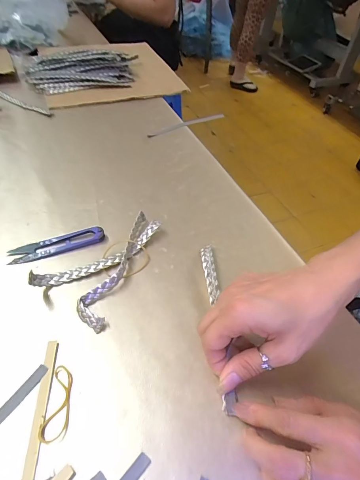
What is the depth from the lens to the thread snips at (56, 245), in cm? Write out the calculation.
Edge pixels: (7, 263), (104, 236)
Physical span parallel to the image plane ≈ 10.9 cm
Span in pixels = √((104 - 7)² + (263 - 236)²) = 101 px
Focal length ≈ 310 px
Distance = focal length × physical span / span in pixels = 310 × 10.9 / 101 = 33.5 cm
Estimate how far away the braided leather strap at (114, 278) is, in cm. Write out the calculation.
Edge pixels: (141, 211), (93, 330)
Physical span parallel to the image plane ≈ 13.3 cm
Span in pixels = √((141 - 93)² + (330 - 211)²) = 128 px
Distance = focal length × physical span / span in pixels = 310 × 13.3 / 128 = 32.2 cm
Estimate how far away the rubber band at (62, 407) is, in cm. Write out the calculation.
Edge pixels: (65, 366), (45, 444)
Physical span parallel to the image plane ≈ 6.2 cm
Span in pixels = √((65 - 45)² + (444 - 366)²) = 81 px
Distance = focal length × physical span / span in pixels = 310 × 6.2 / 81 = 23.7 cm
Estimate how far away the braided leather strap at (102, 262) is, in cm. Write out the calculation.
Edge pixels: (28, 282), (158, 228)
Physical span parallel to the image plane ≈ 14.8 cm
Span in pixels = √((158 - 28)² + (282 - 228)²) = 141 px
Distance = focal length × physical span / span in pixels = 310 × 14.8 / 141 = 32.5 cm
